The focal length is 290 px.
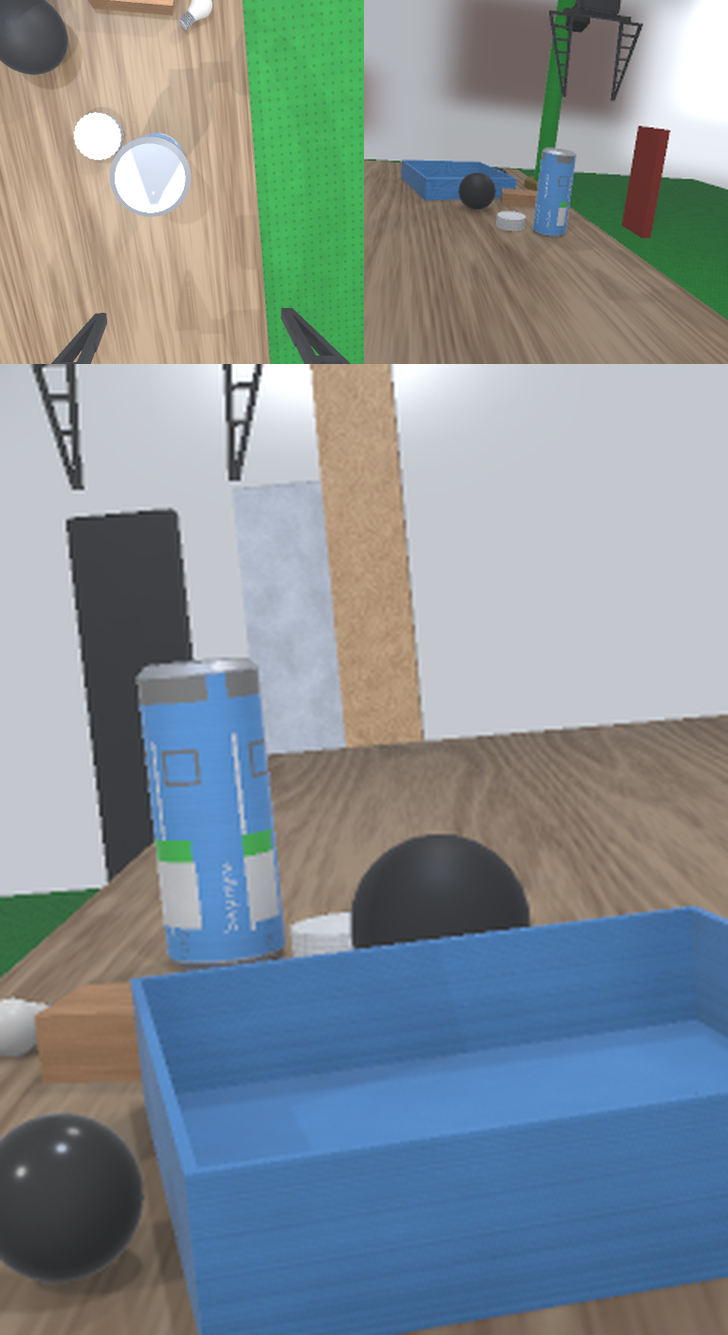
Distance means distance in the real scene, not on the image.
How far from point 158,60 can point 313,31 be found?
86.1 cm

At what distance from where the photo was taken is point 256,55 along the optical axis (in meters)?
0.950

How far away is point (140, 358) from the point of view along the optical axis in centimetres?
36.4

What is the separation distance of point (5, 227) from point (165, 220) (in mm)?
178

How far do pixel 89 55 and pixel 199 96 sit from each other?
0.119 m

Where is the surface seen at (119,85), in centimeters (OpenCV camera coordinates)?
(-6.4, -10.0, 30.4)

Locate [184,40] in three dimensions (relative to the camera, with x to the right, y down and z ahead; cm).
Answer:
(0.2, -14.4, 29.8)

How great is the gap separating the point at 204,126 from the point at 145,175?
5.80 inches

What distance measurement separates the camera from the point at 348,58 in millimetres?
963

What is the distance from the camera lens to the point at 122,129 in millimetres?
311

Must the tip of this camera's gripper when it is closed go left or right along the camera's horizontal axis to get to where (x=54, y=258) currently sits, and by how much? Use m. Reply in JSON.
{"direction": "left", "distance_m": 0.150}

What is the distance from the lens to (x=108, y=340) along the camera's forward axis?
1.173 ft

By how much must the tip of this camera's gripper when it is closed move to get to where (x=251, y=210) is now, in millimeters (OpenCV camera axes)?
(75, -20, 218)

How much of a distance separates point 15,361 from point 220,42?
0.439 m

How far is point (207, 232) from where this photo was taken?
0.337 meters

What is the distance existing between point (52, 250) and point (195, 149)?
198 millimetres

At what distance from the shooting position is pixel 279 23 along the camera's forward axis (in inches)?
36.82

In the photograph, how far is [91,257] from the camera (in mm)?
337

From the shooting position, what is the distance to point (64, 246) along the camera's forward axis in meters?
0.333

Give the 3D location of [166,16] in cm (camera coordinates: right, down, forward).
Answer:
(-1.6, -16.5, 29.4)
